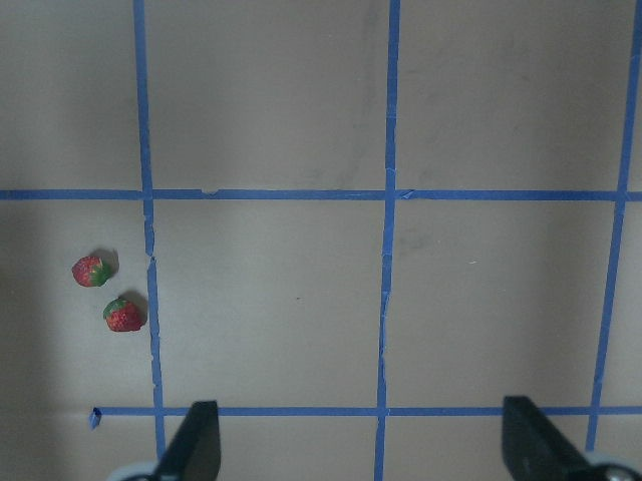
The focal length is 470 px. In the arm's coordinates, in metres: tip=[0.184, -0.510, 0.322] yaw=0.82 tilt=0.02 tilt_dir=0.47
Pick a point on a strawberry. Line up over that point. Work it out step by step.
Strawberry: at (121, 315)
Going straight down, the gripper lands at: (332, 264)
Gap right in the image ≈ -0.210 m
Gap up in the image ≈ -0.042 m
Image right, in the arm's axes = (cos(yaw), sin(yaw)) = (cos(0.82), sin(0.82)) = (0.682, 0.731)
Image up, in the arm's axes = (-sin(yaw), cos(yaw)) = (-0.731, 0.682)
Move = gap right × image right + gap up × image up = -0.210 × (0.682, 0.731) + (-0.042) × (-0.731, 0.682) = (-0.113, -0.182) m
Goal = tip + move = (0.184, -0.510) + (-0.113, -0.182) = (0.071, -0.692) m
Distance to move = √((-0.113)² + (-0.182)²) = 0.214 m
Lined up already (within 0.02 m)? 0.214 ≥ 0.02, so no
